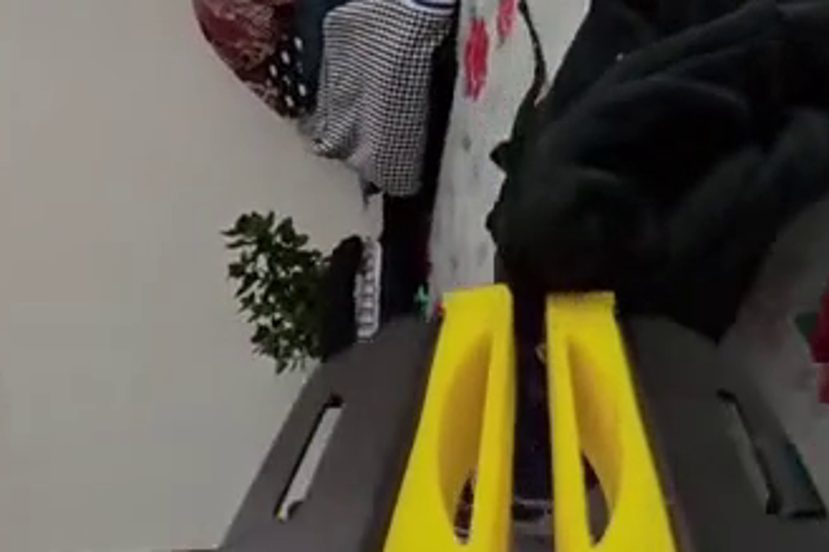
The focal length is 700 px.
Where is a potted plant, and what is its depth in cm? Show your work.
Pixel: (280, 286)
Endpoints: (270, 215), (289, 370)
Span in pixels = sqrt((289 - 270)^2 + (370 - 215)^2) = 156 px
Real span: about 36.5 cm
Distance = focal length * real span / span in pixels = 700 * 36.5 / 156 = 163.8 cm
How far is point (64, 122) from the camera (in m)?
1.72
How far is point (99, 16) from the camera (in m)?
1.70
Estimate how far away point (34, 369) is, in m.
1.78
